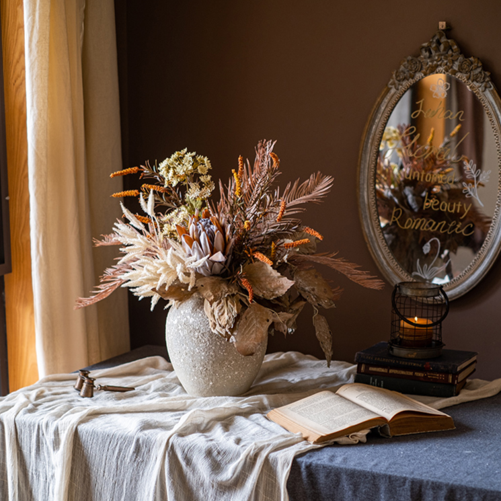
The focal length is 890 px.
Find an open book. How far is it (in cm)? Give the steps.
Location: (358, 413)
Edges: (267, 415), (450, 416)
Span in the image = sqrt((450 - 267)^2 + (416 - 415)^2) = 183 px
Physical span ≈ 30.9 cm
Depth = focal length * physical span / span in the image = 890 * 30.9 / 183 = 150.3 cm
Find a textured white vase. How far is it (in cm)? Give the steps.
Location: (207, 354)
Edges: (169, 309), (243, 393)
Span in the image = sqrt((243 - 169)^2 + (393 - 309)^2) = 112 px
Physical span ≈ 20.2 cm
Depth = focal length * physical span / span in the image = 890 * 20.2 / 112 = 160.5 cm
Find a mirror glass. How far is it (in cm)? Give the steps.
Location: (437, 178)
Edges: (433, 281), (441, 73)
Span in the image = sqrt((441 - 433)^2 + (281 - 73)^2) = 208 px
Physical span ≈ 45.5 cm
Depth = focal length * physical span / span in the image = 890 * 45.5 / 208 = 194.7 cm
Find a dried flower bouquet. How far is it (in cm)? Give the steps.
Location: (226, 246)
Edges: (116, 222), (380, 286)
Span in the image = sqrt((380 - 116)^2 + (286 - 222)^2) = 272 px
Physical span ≈ 49.0 cm
Depth = focal length * physical span / span in the image = 890 * 49.0 / 272 = 160.3 cm
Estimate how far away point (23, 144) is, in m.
1.981
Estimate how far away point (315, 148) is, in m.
2.095
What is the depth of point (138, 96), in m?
2.274
